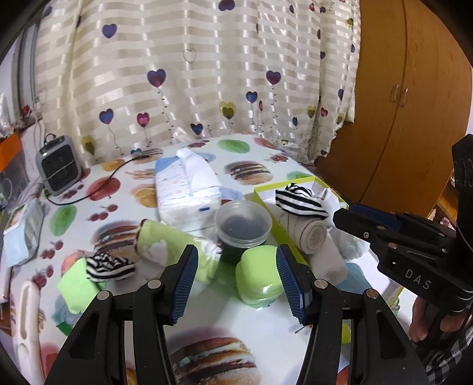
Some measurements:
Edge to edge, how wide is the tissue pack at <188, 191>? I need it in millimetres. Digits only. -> 90
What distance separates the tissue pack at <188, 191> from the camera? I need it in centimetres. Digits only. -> 23.5
